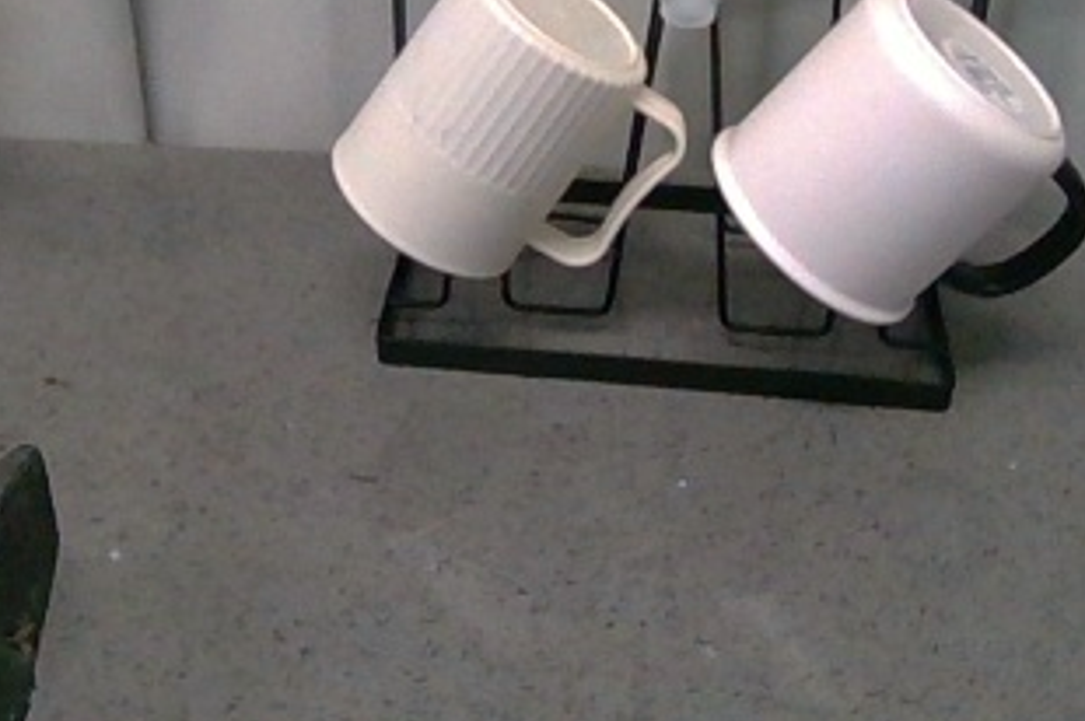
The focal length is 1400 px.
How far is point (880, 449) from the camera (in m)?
0.52
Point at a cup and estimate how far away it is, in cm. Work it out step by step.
Position in the image: (519, 75)
Edge pixels: (421, 263), (610, 11)
Size in pixels = √((610 - 421)² + (263 - 11)²) = 315 px
Actual size ≈ 11.4 cm
Distance = focal length × actual size / size in pixels = 1400 × 11.4 / 315 = 50.7 cm
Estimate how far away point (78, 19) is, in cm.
67.9
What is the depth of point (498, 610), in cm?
44.9
